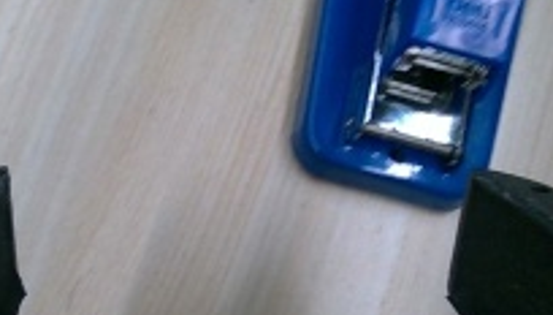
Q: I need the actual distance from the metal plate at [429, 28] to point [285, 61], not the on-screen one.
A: Approximately 0.042 m.
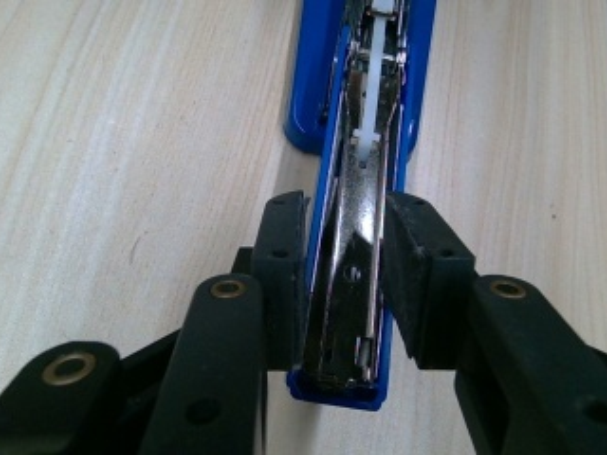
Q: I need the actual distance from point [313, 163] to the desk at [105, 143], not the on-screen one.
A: Approximately 0.074 m.
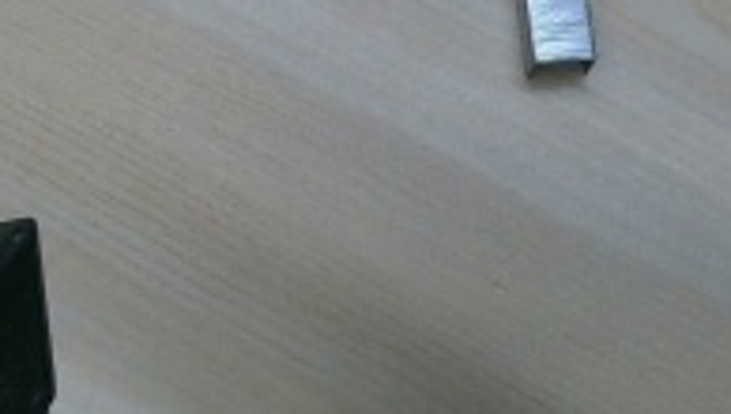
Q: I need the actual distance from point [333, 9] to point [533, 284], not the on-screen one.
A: Approximately 0.070 m.
